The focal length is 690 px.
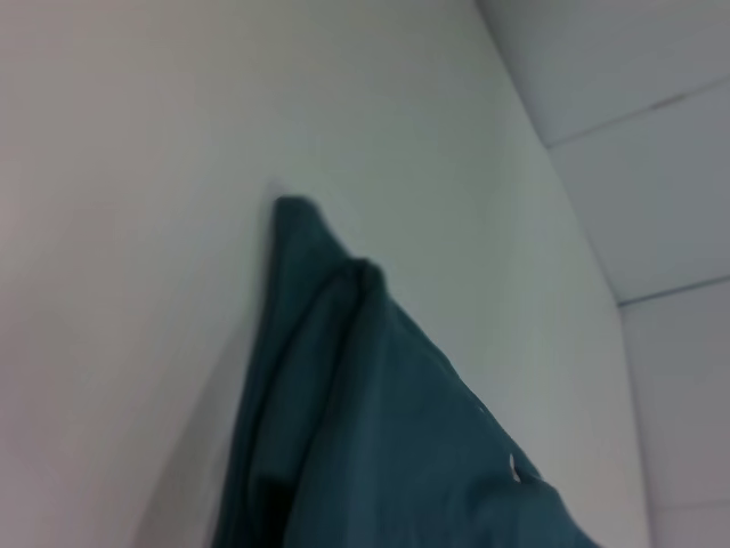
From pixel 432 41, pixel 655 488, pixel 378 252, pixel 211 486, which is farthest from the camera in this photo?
pixel 655 488

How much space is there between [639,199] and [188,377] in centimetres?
92.5

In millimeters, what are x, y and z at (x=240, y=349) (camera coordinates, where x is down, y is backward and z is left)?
(30, -286, 48)

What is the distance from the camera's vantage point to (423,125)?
569 mm

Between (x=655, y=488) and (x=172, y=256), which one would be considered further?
(x=655, y=488)

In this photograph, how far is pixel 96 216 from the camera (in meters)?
0.24

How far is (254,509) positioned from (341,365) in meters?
0.07

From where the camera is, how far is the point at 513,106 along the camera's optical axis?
2.951ft

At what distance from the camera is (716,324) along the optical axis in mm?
1099

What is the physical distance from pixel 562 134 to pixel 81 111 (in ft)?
2.72

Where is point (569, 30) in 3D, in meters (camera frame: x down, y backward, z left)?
(-0.306, -0.867, -0.262)

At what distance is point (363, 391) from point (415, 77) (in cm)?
36.8

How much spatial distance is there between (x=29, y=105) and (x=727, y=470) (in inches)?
39.62

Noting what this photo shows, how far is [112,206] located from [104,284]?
0.03m

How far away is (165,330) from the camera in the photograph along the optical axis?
25.3cm

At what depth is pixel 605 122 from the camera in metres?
0.95

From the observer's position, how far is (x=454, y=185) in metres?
0.59

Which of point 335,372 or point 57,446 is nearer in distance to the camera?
point 57,446

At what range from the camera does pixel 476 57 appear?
0.79 metres

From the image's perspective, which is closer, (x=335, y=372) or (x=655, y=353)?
(x=335, y=372)

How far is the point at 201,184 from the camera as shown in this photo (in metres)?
0.29

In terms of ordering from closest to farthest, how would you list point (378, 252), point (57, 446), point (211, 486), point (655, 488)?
1. point (57, 446)
2. point (211, 486)
3. point (378, 252)
4. point (655, 488)

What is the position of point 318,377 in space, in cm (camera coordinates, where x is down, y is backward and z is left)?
(4.3, -29.7, 1.6)
